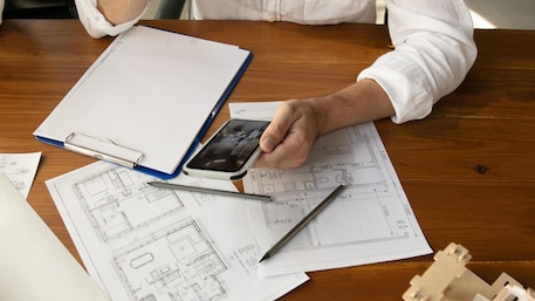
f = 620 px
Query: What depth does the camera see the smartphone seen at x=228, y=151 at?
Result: 820 mm.
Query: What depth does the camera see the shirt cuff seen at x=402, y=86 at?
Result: 919 mm.
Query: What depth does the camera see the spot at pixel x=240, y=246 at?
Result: 793 mm.
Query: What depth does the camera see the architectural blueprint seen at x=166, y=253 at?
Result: 787 mm.
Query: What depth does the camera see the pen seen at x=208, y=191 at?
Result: 840 mm.
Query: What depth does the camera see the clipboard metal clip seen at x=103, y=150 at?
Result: 878 mm.
